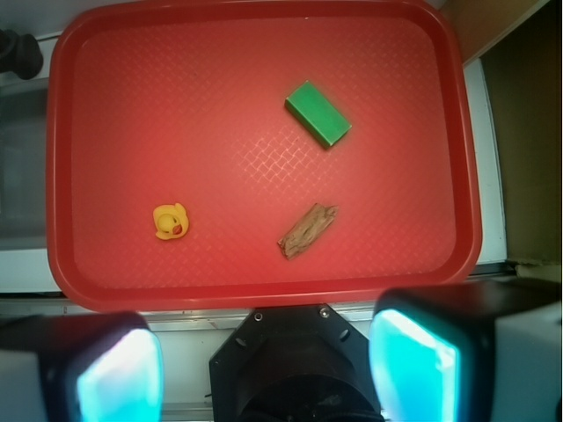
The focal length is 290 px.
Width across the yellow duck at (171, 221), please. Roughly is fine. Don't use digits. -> Thirty-one millimetres.
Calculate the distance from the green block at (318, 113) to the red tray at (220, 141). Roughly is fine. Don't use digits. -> Ninety-six millimetres.
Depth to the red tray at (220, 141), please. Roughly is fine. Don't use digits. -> Two hundred seventy-four millimetres.
